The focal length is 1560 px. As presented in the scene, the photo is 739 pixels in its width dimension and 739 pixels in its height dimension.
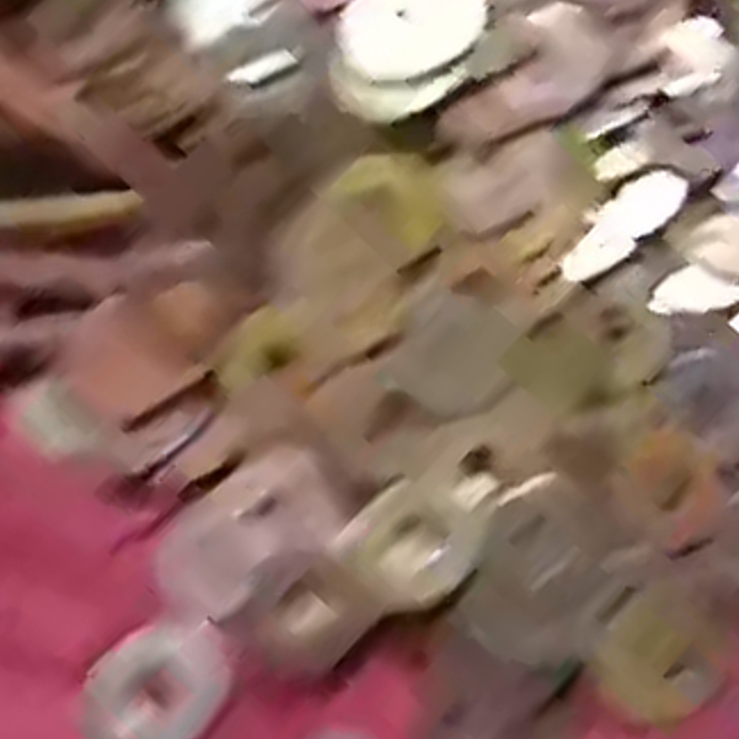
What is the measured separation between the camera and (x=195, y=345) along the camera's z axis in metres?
0.332

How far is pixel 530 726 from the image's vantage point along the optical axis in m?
0.303

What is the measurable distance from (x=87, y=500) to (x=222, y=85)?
0.091 m

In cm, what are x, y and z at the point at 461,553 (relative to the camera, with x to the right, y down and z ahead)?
(1.8, 3.6, 31.1)

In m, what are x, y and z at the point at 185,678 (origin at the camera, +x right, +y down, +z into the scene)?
(-0.035, 0.059, 0.312)

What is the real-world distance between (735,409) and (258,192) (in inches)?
4.33

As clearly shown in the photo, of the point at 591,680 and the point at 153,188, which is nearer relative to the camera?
the point at 591,680

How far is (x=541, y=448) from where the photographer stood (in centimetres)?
31.5

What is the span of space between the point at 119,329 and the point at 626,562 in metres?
0.116

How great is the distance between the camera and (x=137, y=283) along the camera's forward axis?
0.336 meters

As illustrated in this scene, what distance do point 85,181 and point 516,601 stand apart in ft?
0.419

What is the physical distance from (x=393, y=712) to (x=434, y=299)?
8.1cm

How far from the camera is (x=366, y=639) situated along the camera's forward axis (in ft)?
1.015

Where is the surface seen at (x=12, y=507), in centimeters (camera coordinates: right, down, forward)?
(-7.3, 2.8, 33.1)

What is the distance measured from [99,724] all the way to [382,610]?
58mm

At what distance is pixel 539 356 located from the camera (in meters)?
0.318

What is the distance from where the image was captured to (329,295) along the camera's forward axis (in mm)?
327

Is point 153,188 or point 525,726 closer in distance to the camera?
point 525,726

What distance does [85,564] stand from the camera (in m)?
0.324

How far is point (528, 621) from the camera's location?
308 millimetres
